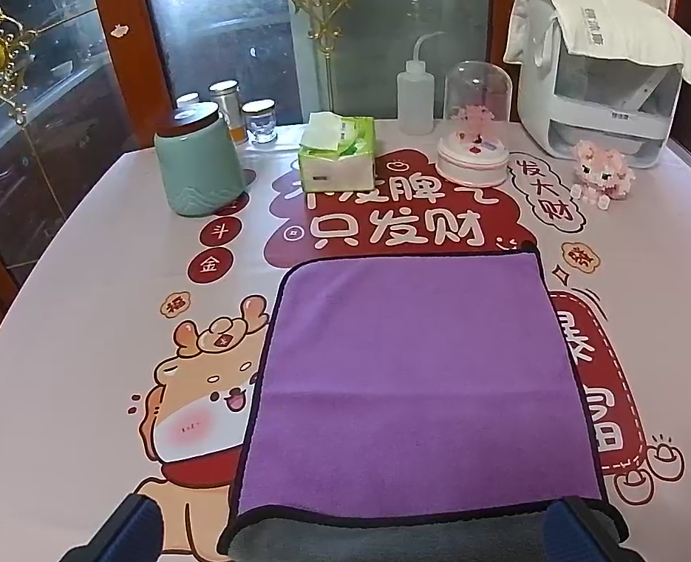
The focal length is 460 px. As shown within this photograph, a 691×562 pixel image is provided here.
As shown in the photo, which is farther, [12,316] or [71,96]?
[71,96]

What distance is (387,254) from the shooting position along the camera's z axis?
506 millimetres

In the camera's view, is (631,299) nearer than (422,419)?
No

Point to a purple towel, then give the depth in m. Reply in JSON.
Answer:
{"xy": [418, 380], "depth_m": 0.379}

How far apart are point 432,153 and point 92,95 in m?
0.766

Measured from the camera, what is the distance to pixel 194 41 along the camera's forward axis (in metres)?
0.732

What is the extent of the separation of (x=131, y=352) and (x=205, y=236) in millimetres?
193

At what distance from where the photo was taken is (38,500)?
12.18 inches

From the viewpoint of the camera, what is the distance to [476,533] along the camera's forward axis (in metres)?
0.264

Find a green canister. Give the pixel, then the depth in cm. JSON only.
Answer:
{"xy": [200, 162], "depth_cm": 55.5}

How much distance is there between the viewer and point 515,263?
47.9cm

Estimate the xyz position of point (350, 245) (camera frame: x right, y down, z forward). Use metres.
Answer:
(0.006, -0.042, 0.531)

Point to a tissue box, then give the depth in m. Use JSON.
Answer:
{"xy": [338, 154], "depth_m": 0.583}

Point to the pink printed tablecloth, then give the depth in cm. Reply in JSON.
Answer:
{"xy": [56, 461], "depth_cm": 33.9}

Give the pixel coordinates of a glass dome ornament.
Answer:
[475,125]

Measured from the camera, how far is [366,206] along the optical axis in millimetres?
590

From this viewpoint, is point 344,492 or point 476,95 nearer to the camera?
point 344,492

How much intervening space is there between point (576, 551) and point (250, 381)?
34.5cm

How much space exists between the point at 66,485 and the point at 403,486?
0.977 ft

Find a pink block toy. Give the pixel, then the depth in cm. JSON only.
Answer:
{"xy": [603, 169], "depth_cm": 55.2}

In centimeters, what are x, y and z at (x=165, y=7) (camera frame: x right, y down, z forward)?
(-32.0, -51.9, 68.0)

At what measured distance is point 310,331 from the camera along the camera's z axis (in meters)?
0.426

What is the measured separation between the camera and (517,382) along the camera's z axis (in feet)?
1.215
